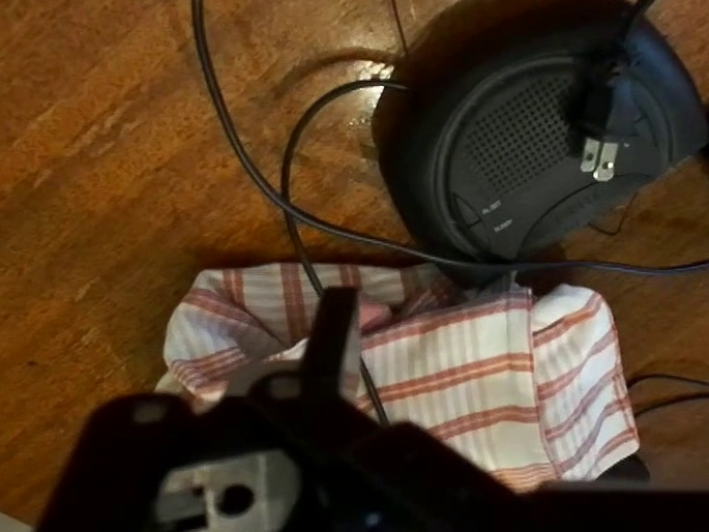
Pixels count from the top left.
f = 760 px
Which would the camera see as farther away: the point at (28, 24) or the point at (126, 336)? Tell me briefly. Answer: The point at (126, 336).
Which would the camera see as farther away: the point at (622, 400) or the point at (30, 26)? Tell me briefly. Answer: The point at (622, 400).
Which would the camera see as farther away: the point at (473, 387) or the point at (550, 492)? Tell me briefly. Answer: The point at (473, 387).
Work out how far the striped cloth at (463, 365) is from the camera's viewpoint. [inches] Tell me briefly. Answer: I'd estimate 13.5 inches.
